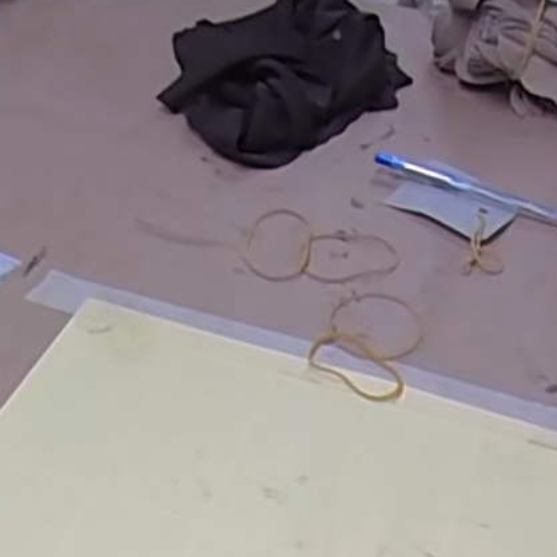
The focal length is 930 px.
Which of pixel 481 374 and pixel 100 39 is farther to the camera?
pixel 100 39

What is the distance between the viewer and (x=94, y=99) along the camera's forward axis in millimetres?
599

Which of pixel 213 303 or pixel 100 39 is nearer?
pixel 213 303

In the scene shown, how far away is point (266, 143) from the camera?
1.821 ft

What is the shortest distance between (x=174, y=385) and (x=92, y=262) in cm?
9.7

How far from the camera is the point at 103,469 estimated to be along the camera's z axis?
0.404 m

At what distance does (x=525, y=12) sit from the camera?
0.579 m

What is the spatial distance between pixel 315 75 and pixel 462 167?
12.2 cm

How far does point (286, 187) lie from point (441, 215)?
91 mm

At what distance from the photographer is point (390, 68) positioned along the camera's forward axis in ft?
2.043

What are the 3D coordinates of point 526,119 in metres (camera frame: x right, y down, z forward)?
(0.162, -0.103, 0.596)

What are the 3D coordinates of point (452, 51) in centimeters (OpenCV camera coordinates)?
(12.0, -15.7, 63.3)

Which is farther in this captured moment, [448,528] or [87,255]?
[87,255]

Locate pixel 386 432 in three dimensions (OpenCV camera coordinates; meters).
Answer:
(0.048, 0.068, 0.420)

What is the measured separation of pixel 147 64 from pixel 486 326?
29.6cm

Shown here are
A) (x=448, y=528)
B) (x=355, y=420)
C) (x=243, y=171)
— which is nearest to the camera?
(x=448, y=528)

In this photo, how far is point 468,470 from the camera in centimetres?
40.5

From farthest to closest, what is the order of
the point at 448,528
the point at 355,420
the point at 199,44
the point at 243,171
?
the point at 199,44 → the point at 243,171 → the point at 355,420 → the point at 448,528

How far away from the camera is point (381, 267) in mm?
493

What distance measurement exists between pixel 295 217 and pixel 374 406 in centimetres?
13.8

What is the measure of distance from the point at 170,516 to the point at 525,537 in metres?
0.145

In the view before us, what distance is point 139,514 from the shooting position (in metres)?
0.390

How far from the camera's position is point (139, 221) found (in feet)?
1.705
